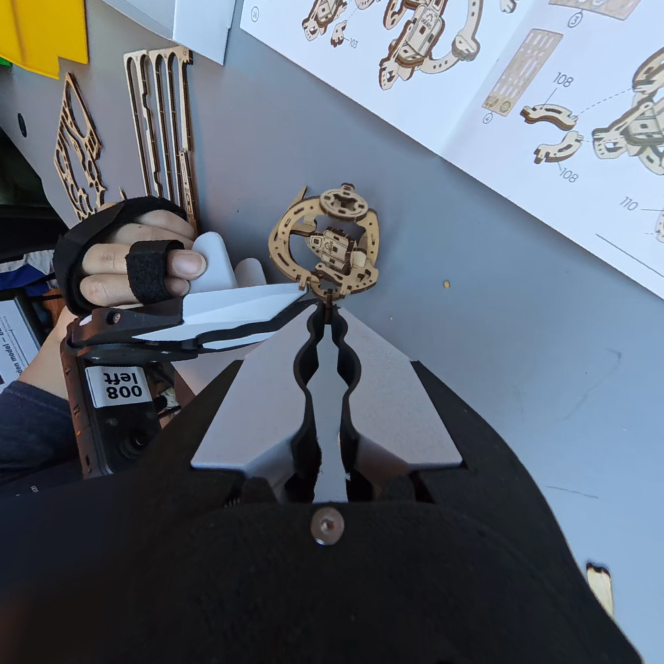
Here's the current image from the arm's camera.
[request] Can you tell how far the open instruction booklet @ x=503, y=90 is from the camera?
1) 0.055 metres 2) 0.106 metres
[reply] 2
[request] The spot at x=45, y=44 is how far from the camera?
1) 0.146 metres 2) 0.250 metres 3) 0.426 metres 4) 0.086 metres
[reply] 2
[request] Of the small wooden peg @ x=326, y=305 and the spot at x=335, y=448, which sits deeper in the scene?
1) the small wooden peg @ x=326, y=305 2) the spot at x=335, y=448
[reply] 2
[request] The round wooden assembly @ x=325, y=248 is less than 0.05 metres from camera, true?
1) Yes 2) No
[reply] 2
[request] distance camera the grey table @ x=503, y=323
1) 0.775 metres 2) 0.240 metres 3) 0.134 metres 4) 0.431 metres
[reply] 3
